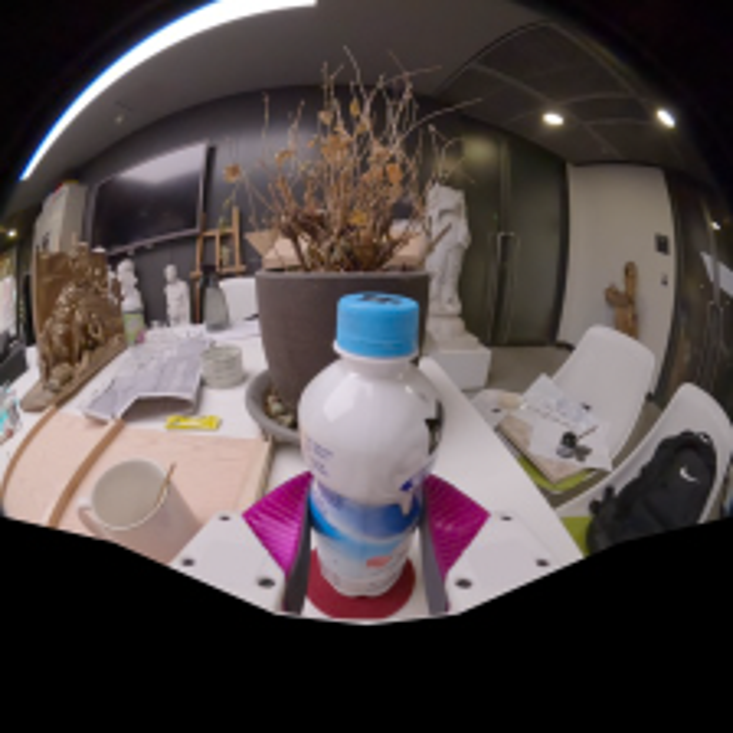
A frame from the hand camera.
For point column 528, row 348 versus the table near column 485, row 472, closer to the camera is the table near column 485, row 472.
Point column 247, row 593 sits five centimetres from the camera.
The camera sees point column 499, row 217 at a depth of two hundred fifty-eight centimetres.
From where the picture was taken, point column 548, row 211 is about two hundred sixty-one centimetres away.
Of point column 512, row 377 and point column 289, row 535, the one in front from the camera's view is point column 289, row 535.
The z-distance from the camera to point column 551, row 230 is two hundred seventy-two centimetres.
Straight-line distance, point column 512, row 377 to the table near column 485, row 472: two hundred forty-two centimetres.
